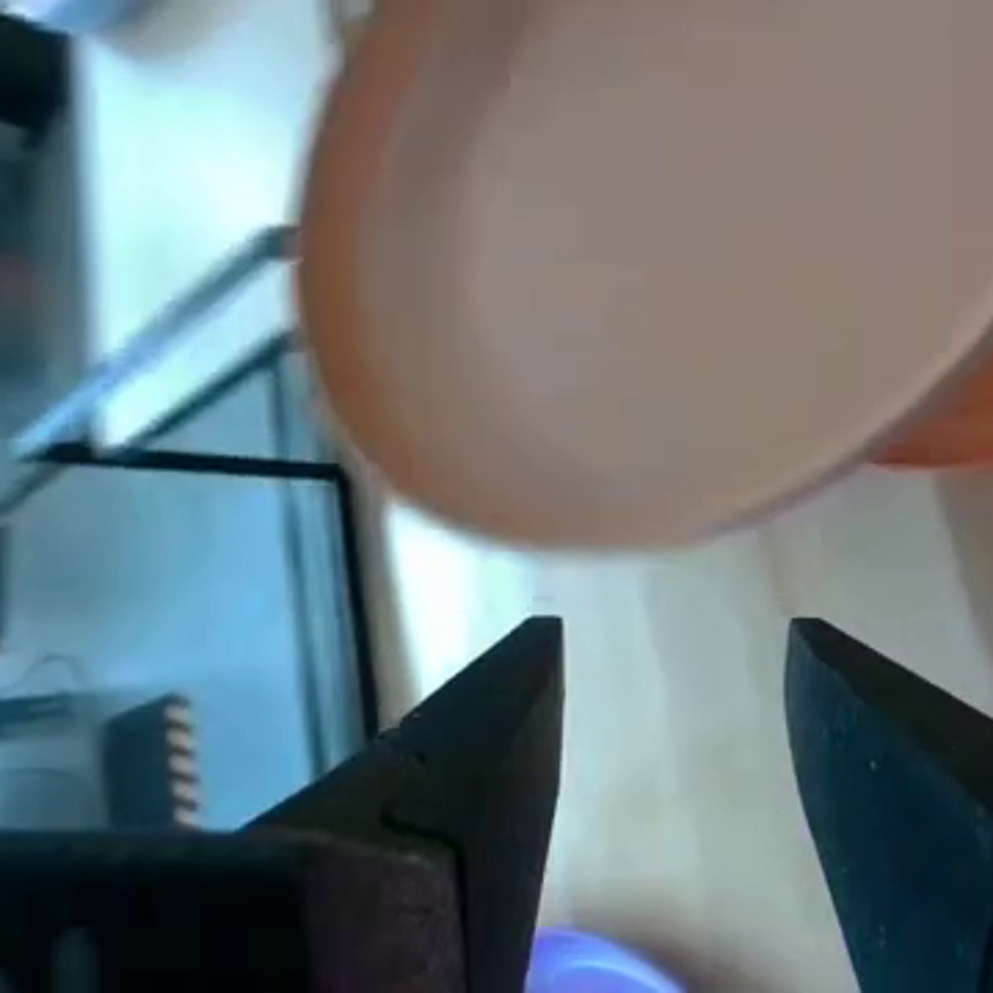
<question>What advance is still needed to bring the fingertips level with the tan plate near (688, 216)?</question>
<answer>0.106 metres.</answer>
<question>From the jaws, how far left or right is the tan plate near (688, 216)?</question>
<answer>Right: 0.008 metres.</answer>
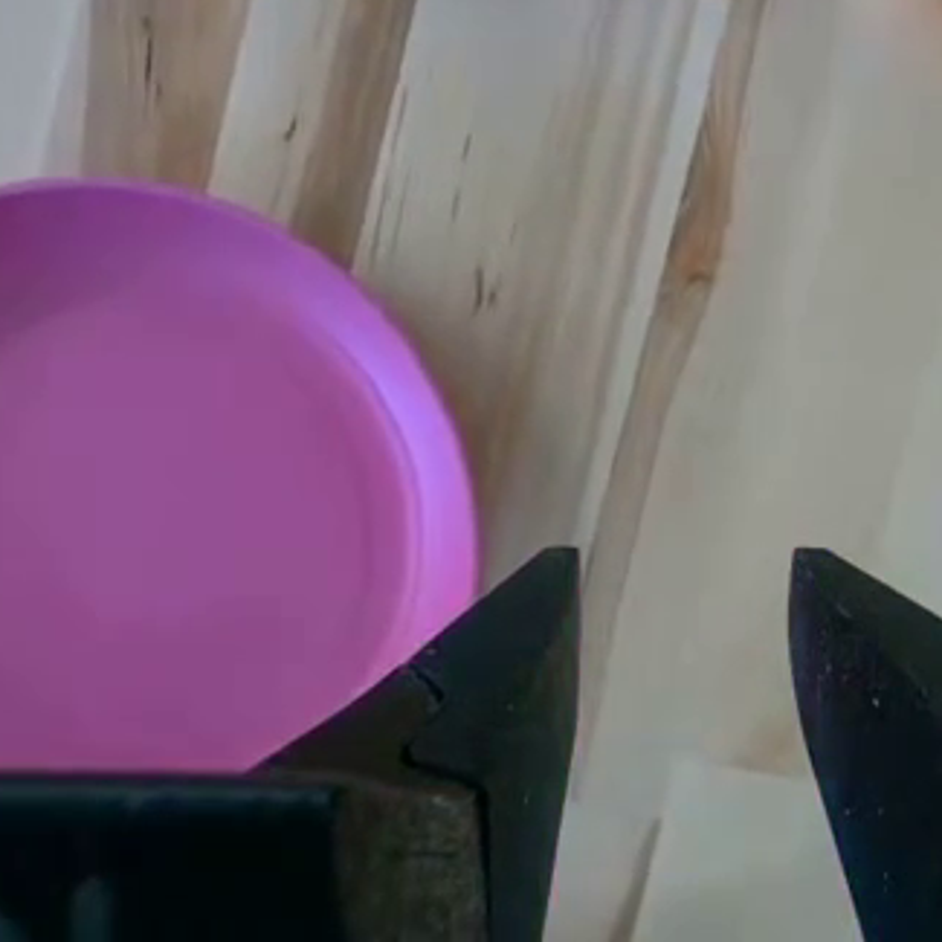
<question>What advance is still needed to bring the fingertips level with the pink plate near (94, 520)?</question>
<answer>0.144 metres.</answer>
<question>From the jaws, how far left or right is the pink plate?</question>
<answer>Left: 0.158 metres.</answer>
